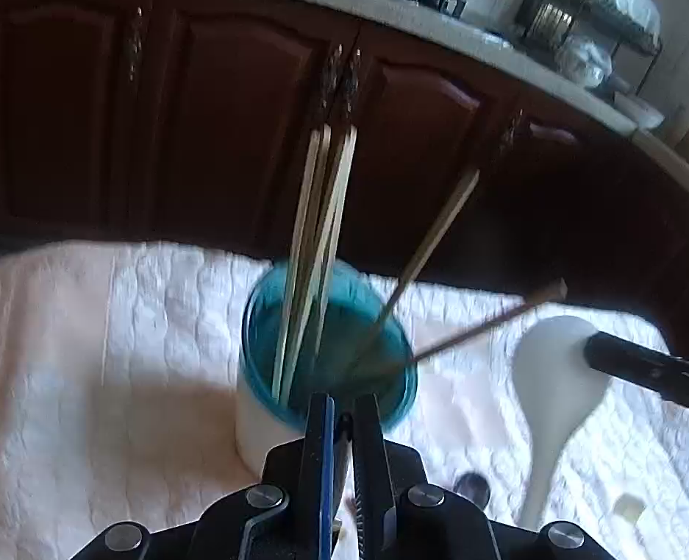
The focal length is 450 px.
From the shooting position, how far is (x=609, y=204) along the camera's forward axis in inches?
42.43

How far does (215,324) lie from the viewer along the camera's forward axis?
374 millimetres

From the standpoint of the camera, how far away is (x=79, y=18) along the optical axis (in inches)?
25.57

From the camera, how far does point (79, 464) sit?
26.3 cm

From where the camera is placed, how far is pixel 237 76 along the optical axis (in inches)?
32.09

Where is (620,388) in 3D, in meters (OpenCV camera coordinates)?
(0.388, 0.146, 0.537)

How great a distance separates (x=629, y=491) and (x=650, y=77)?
1.515m

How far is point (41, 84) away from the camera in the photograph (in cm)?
71.6

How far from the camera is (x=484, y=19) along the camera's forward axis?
50.20 inches

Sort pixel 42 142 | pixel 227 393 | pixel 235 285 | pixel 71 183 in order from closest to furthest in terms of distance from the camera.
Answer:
pixel 227 393 < pixel 235 285 < pixel 42 142 < pixel 71 183

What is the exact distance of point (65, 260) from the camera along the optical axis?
0.344 m

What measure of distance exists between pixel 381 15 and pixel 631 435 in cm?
81.5

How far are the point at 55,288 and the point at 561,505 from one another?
0.515 m

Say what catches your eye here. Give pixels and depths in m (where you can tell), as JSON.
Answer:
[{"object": "white spoon", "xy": [554, 387], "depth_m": 0.202}, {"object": "metal spoon", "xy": [473, 486]}, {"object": "quilted cloth", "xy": [87, 409], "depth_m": 0.289}]

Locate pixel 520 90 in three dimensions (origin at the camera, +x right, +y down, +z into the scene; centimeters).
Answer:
(40.2, -43.6, 91.7)

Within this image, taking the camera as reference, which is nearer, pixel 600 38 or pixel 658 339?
pixel 658 339

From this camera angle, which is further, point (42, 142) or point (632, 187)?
point (632, 187)

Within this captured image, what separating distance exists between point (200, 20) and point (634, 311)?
1171 mm
